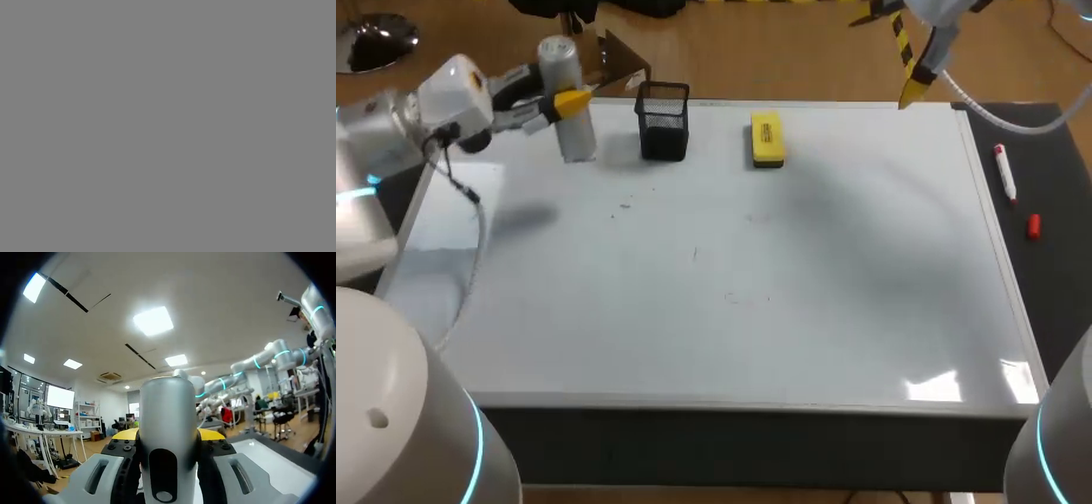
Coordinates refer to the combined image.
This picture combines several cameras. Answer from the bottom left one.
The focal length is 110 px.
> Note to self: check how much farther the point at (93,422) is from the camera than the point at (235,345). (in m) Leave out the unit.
0.74
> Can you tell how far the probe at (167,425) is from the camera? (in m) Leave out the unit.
0.08
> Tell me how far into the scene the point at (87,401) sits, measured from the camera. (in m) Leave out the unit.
3.73
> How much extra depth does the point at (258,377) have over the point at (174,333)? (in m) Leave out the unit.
1.66
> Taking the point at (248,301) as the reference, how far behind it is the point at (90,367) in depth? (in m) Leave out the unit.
1.73
